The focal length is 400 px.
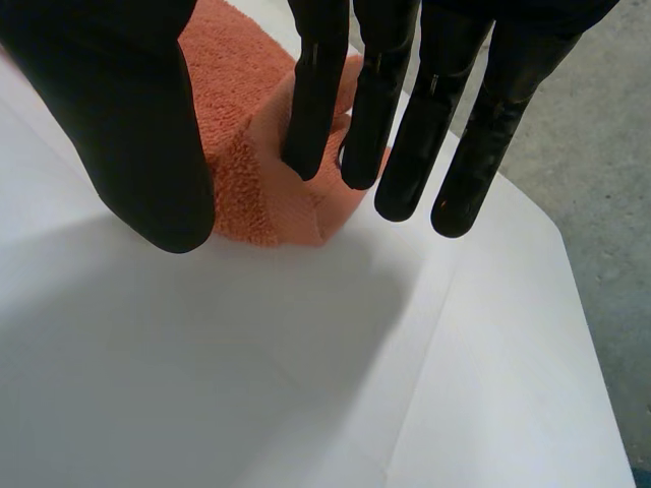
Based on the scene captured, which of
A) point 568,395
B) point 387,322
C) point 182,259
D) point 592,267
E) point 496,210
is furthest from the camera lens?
point 592,267

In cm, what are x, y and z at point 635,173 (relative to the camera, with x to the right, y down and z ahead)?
(40.2, -8.6, 50.9)

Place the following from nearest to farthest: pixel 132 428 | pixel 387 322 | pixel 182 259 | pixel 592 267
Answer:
pixel 132 428
pixel 182 259
pixel 387 322
pixel 592 267

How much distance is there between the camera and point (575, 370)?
25.0 centimetres

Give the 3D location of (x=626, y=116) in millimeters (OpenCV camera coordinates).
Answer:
(378, -155, 493)

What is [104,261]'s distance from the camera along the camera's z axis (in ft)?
0.355

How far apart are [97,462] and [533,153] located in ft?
1.971

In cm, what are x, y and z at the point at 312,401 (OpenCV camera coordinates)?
(-0.3, 4.8, 11.9)

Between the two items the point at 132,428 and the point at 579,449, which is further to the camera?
the point at 579,449

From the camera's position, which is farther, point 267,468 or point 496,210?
point 496,210

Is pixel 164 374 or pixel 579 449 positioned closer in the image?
pixel 164 374

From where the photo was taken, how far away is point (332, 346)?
0.137 meters

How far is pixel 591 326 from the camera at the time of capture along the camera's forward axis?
0.591 metres

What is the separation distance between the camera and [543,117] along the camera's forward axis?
530 mm

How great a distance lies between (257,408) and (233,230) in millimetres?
61

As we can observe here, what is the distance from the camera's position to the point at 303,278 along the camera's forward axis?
0.150 m

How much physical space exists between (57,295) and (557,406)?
0.228m

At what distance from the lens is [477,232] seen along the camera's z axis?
1.020ft

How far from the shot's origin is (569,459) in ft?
0.593

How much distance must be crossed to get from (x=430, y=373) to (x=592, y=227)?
51.6 centimetres

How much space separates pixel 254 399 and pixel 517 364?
156mm

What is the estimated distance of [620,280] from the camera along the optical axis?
0.557 metres
